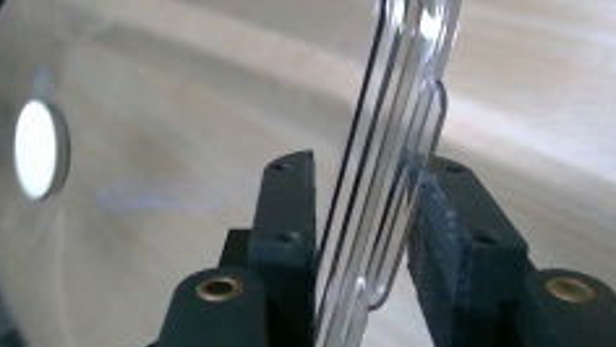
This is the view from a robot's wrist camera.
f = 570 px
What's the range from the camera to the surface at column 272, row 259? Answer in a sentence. That's 75 mm.
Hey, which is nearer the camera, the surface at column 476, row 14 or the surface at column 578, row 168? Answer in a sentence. The surface at column 578, row 168 is closer.
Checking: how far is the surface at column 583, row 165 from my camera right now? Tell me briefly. About 129 mm from the camera.
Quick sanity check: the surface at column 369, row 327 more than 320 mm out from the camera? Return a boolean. False
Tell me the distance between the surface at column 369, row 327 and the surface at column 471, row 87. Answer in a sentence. I'd say 70 mm.
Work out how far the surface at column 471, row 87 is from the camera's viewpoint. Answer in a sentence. I'd say 153 mm.
